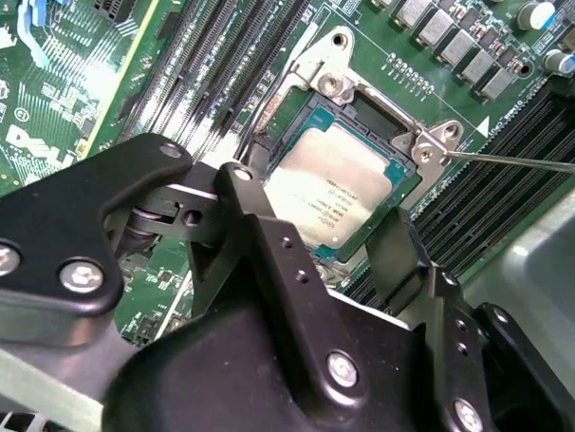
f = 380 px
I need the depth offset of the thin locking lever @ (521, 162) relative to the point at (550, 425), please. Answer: 28 mm.
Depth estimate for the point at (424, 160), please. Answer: 145 mm.
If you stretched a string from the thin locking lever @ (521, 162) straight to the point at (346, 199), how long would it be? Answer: 62 mm.
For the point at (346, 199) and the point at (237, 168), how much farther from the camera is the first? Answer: 36 mm.
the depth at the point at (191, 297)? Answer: 185 mm.
